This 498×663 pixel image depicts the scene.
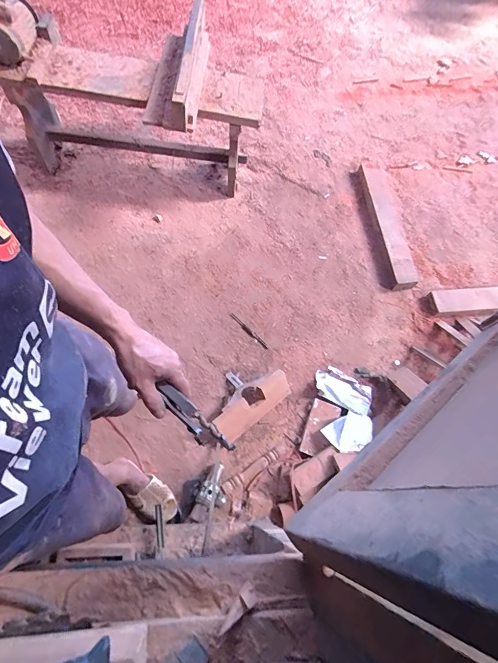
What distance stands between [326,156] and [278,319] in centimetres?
91.4

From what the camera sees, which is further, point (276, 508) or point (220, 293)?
point (220, 293)

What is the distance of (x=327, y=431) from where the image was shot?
1247 mm

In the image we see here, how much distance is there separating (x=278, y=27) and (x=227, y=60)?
19.41 inches

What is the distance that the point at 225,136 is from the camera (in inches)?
71.56

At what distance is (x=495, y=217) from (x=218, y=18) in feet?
6.51

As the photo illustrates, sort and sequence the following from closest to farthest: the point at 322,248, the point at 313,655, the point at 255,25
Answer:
1. the point at 313,655
2. the point at 322,248
3. the point at 255,25

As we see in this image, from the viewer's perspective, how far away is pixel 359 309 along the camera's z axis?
150.2 cm

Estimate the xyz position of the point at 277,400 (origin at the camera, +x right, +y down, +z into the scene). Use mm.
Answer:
(104, 250, 1308)

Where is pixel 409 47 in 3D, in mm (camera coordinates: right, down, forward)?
(976, -1730, 2191)

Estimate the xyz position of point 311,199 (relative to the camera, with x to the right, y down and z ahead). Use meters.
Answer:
(0.291, -0.617, 1.679)

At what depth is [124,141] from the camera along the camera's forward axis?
1735mm

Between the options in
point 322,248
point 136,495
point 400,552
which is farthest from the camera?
point 322,248

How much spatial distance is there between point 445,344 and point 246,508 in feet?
3.17

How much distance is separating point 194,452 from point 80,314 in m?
0.87

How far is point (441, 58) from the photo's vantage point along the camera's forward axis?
203.5 cm

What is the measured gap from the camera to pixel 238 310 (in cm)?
147.8

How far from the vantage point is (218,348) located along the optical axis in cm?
139.4

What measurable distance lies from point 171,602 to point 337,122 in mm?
2111

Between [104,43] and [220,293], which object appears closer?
[220,293]

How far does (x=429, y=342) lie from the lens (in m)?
1.44

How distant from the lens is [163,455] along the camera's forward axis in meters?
1.21

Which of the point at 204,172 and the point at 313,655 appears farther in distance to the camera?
the point at 204,172
